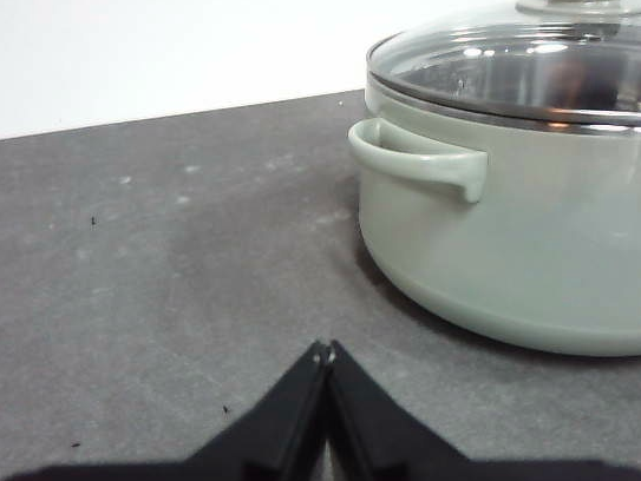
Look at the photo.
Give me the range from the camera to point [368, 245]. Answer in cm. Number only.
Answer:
34.6
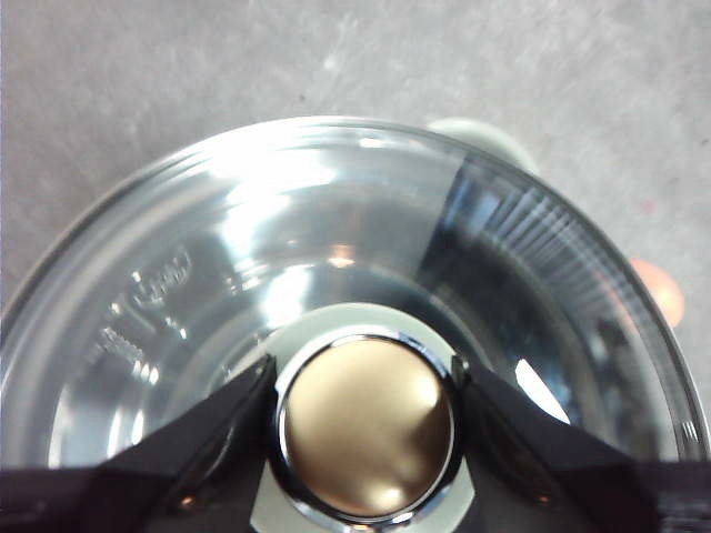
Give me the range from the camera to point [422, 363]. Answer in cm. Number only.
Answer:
11.3
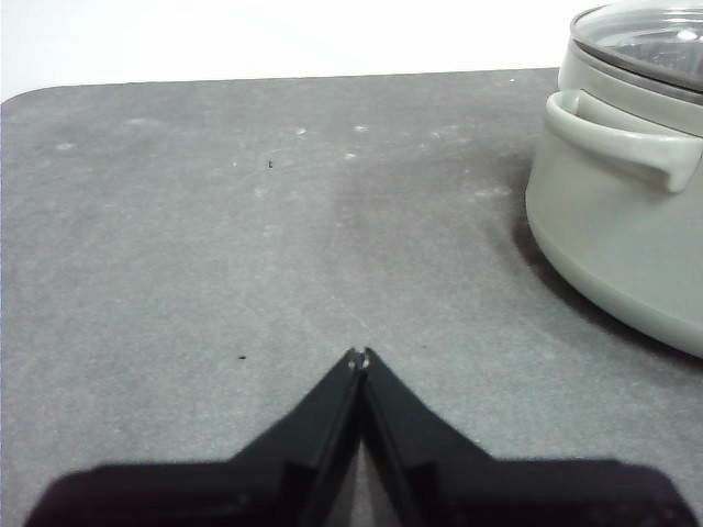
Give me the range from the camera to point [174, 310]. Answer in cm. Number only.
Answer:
30.2
